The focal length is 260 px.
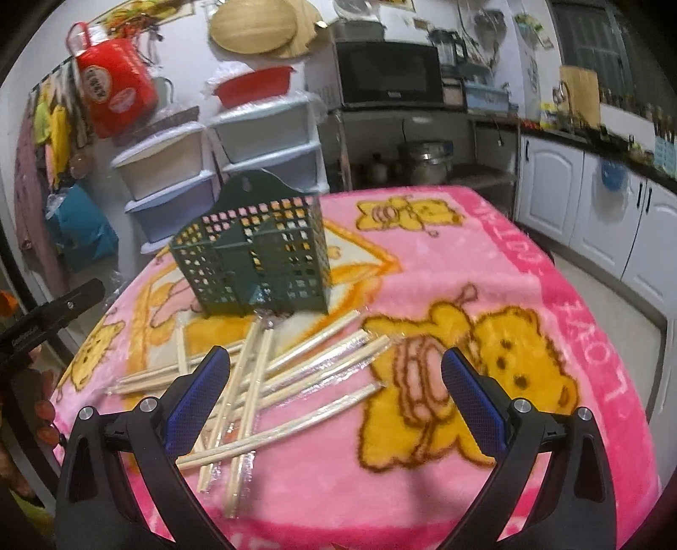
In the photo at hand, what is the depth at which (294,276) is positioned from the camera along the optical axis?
0.901 feet

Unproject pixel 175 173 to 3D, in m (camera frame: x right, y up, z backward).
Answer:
(-0.513, 0.335, -0.666)

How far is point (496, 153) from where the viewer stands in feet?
4.28

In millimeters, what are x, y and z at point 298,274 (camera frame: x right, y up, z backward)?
(-40, 4, -274)

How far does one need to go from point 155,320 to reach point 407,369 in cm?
36.3

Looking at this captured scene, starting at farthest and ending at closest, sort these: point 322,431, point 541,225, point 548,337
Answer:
1. point 541,225
2. point 548,337
3. point 322,431

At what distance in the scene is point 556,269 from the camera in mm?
279

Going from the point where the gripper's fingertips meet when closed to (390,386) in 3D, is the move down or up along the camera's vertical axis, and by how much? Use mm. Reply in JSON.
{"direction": "down", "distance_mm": 56}

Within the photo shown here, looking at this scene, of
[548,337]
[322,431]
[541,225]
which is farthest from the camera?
[541,225]

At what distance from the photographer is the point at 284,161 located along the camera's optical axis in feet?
2.46

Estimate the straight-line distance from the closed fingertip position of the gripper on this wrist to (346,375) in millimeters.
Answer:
107

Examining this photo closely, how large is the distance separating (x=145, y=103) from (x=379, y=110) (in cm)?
84.4

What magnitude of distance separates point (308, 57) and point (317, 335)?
1208 millimetres

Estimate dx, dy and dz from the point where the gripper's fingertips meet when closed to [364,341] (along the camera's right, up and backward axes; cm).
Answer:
(2.7, -2.6, -11.9)

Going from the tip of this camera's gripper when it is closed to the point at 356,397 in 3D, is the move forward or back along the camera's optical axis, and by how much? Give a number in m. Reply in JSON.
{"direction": "forward", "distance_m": 0.069}

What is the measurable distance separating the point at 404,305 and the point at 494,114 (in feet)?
4.55

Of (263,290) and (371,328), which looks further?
(263,290)

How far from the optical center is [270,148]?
73.3 cm

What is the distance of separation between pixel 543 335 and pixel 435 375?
0.13 m

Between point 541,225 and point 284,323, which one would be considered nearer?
point 284,323

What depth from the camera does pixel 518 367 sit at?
0.19m

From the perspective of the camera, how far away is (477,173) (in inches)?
49.52

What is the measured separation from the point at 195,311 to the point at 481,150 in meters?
1.84

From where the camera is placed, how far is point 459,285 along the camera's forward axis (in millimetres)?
279

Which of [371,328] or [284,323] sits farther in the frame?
[284,323]

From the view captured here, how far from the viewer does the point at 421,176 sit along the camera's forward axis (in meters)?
1.00

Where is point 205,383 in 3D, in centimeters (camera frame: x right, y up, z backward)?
(-4.9, -4.0, -8.3)
